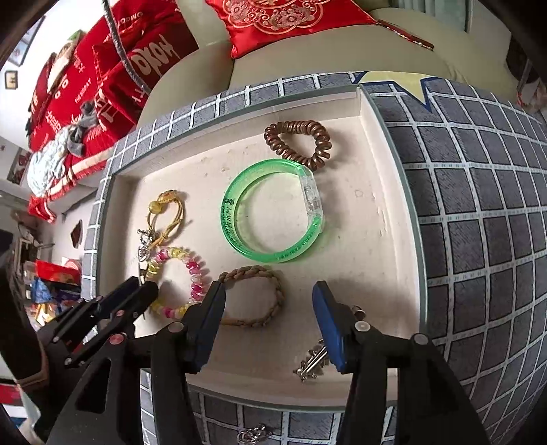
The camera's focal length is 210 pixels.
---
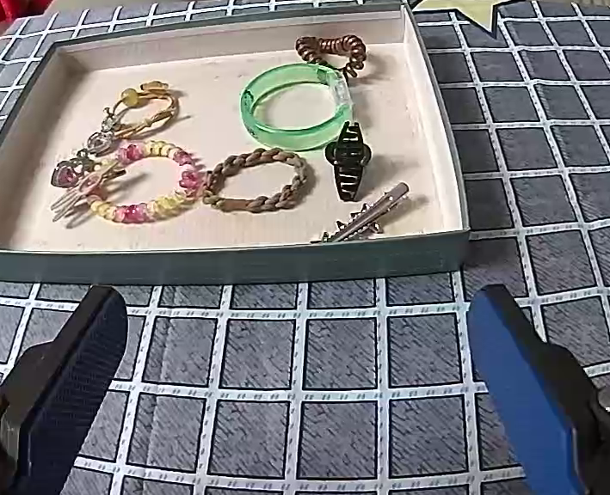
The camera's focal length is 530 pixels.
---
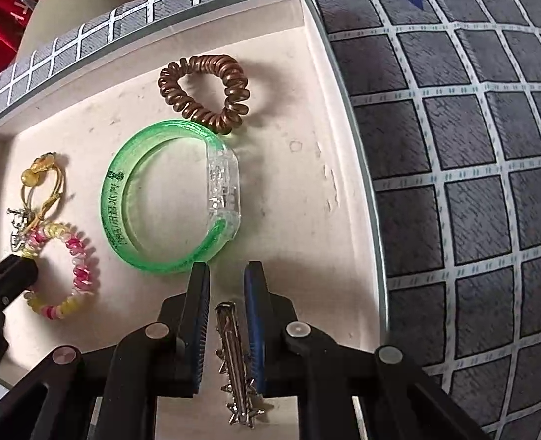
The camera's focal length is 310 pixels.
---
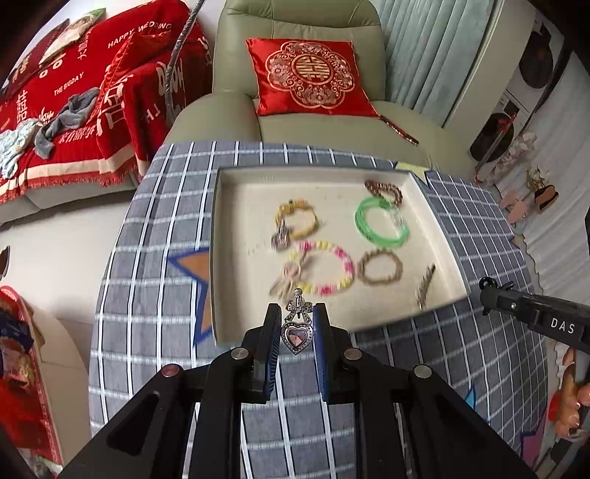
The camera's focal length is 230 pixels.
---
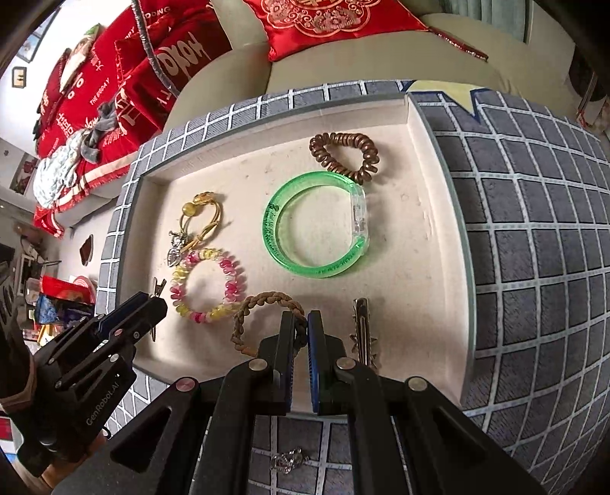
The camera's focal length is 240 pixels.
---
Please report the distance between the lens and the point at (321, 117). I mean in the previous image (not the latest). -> About 60.4 centimetres.
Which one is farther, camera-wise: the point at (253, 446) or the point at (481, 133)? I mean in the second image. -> The point at (481, 133).
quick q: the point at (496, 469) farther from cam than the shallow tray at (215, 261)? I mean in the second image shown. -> No.
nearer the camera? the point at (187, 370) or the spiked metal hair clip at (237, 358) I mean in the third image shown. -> The point at (187, 370).
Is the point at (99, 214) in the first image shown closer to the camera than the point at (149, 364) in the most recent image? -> No.
